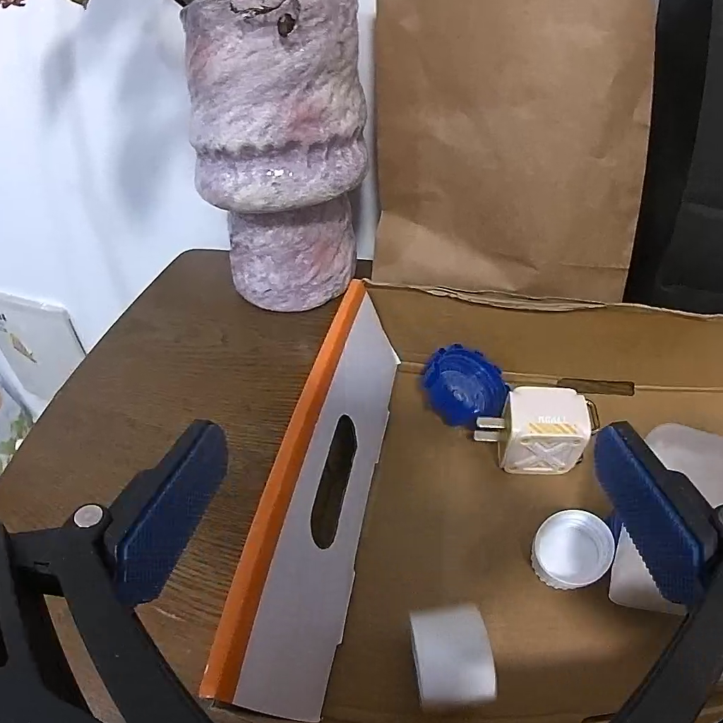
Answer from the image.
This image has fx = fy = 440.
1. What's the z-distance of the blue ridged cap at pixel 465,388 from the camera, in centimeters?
It's 24.1 centimeters away.
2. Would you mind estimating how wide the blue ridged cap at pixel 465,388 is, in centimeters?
roughly 4.5 centimeters
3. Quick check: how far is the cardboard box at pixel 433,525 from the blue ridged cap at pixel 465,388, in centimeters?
Around 8.0 centimeters.
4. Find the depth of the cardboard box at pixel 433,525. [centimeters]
Its depth is about 19.4 centimeters.
